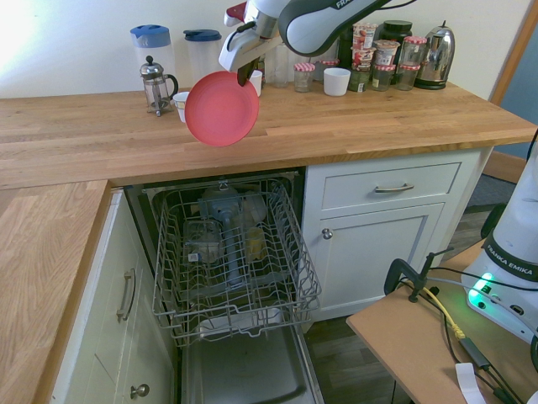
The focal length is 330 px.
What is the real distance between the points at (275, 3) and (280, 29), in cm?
8.1
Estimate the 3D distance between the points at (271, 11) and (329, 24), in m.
0.155
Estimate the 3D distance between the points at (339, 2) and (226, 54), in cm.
26.1
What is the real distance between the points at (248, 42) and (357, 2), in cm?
24.0
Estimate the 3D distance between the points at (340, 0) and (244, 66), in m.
0.321
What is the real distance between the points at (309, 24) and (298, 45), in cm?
3.8
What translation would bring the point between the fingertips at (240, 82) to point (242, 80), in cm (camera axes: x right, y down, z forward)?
0.6, 0.4, -2.2
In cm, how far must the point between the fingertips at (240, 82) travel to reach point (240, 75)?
3.1
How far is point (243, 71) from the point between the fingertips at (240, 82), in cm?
4.8
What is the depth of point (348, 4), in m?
0.513
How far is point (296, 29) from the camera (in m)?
0.553
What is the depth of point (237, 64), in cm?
70.6
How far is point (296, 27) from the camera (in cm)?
55.1
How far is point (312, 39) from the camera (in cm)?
55.7
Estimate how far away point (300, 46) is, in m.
0.573
